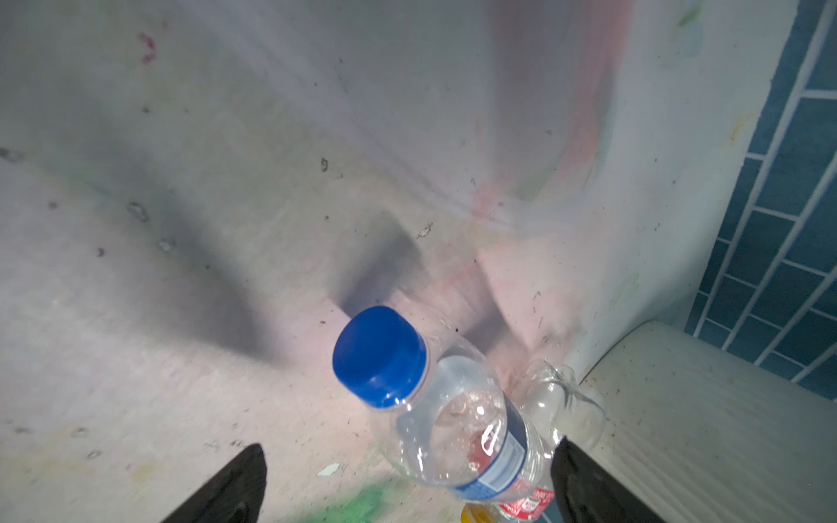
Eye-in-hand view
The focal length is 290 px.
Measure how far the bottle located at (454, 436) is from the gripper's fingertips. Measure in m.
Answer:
About 0.031 meters
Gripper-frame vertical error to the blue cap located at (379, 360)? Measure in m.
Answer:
Up by 0.026 meters
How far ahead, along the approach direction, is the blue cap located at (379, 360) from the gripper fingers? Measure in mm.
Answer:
About 12 millimeters
